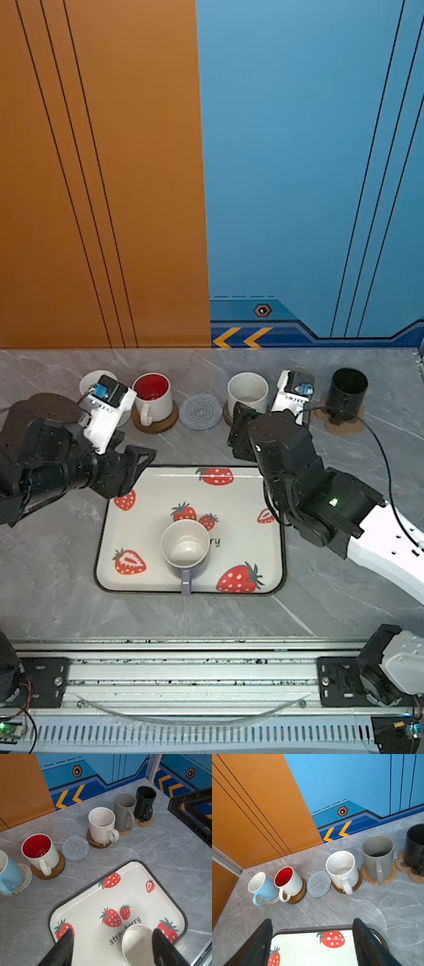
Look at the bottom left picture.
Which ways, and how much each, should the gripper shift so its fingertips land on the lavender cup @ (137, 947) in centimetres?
Right 6.7 cm / down 25.7 cm / forward 15.3 cm.
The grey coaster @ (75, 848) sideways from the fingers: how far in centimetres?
Left 13.9 cm.
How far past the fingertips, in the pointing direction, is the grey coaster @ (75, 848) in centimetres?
39.6 cm.
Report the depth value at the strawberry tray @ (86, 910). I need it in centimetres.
38.6 cm.
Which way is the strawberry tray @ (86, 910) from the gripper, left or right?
Left.
